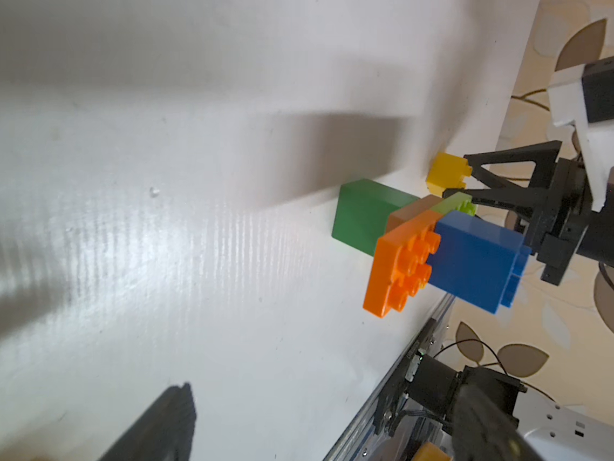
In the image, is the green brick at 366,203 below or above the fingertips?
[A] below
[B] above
B
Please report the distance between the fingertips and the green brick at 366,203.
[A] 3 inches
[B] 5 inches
B
